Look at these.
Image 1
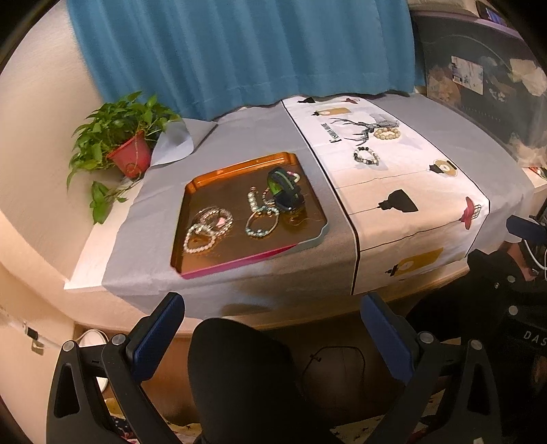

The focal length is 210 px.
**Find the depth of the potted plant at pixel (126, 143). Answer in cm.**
Approx. 49.7 cm.

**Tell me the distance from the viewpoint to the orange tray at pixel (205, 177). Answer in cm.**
Approx. 46.1 cm.

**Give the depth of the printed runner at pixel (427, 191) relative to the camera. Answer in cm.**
Approx. 30.1 cm.

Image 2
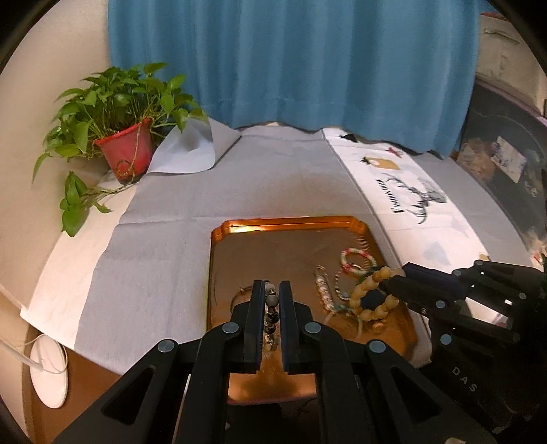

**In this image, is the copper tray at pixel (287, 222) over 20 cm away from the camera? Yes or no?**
Yes.

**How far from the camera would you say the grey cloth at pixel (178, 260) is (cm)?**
Approx. 29.4 cm.

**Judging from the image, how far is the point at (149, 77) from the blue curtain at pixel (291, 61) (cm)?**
Approx. 40.1 cm.

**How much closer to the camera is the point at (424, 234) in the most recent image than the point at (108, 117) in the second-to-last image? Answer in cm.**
8.7 cm.

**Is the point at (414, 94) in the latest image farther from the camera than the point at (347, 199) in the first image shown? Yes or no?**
Yes.

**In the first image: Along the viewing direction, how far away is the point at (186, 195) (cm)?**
Approx. 43.3 cm.

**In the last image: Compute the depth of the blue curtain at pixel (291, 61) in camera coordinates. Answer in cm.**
Approx. 47.4 cm.

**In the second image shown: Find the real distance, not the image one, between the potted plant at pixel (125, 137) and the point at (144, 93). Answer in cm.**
Approx. 12.9 cm.

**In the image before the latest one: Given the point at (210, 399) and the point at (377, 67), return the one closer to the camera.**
The point at (210, 399).

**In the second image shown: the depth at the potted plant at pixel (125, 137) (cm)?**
Approx. 34.3 cm.

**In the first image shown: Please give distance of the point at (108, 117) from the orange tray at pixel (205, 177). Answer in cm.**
Approx. 41.9 cm.

